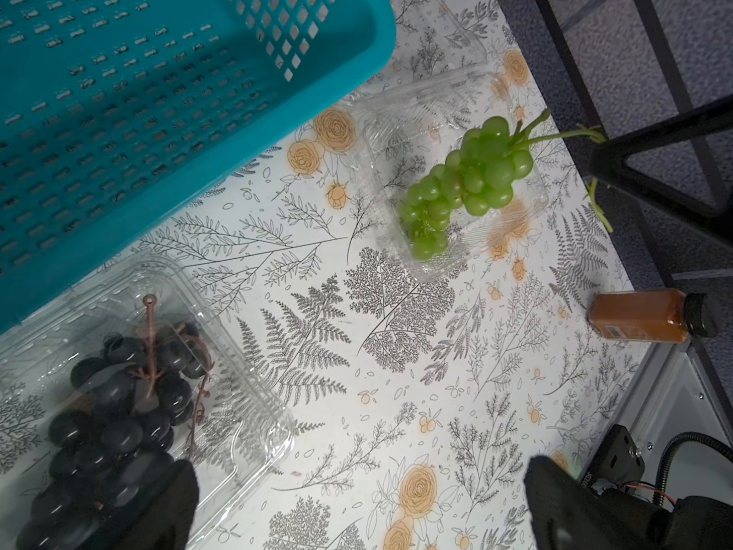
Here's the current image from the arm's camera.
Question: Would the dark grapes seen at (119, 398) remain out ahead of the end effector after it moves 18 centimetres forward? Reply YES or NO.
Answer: NO

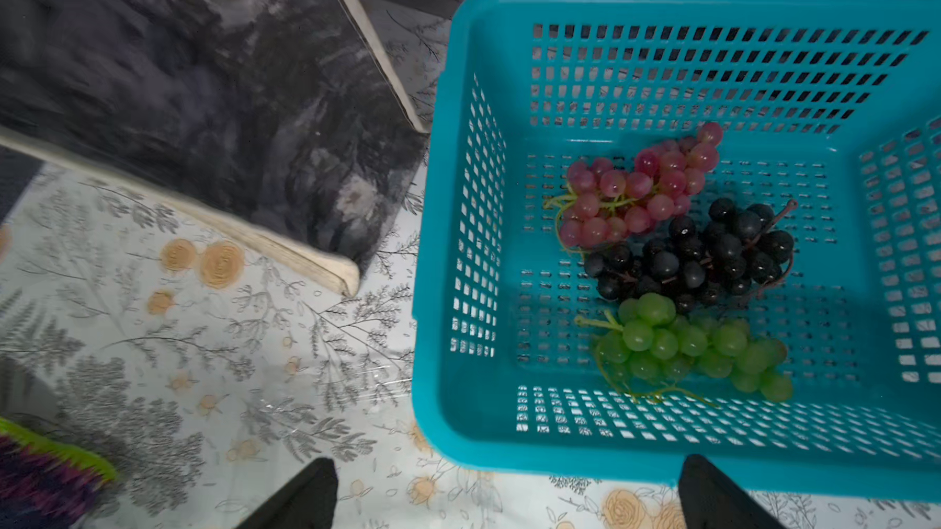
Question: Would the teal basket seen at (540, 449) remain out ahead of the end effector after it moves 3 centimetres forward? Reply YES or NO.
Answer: YES

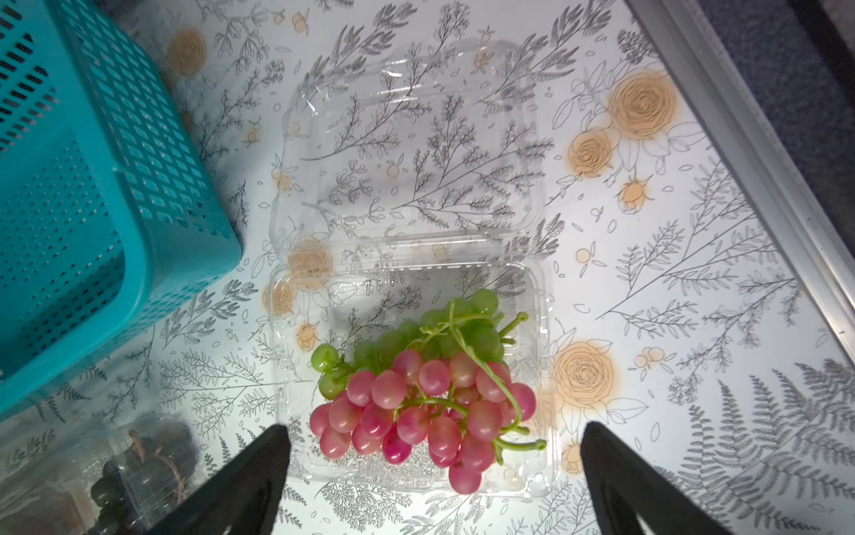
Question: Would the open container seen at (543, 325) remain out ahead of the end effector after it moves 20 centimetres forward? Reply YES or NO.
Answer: NO

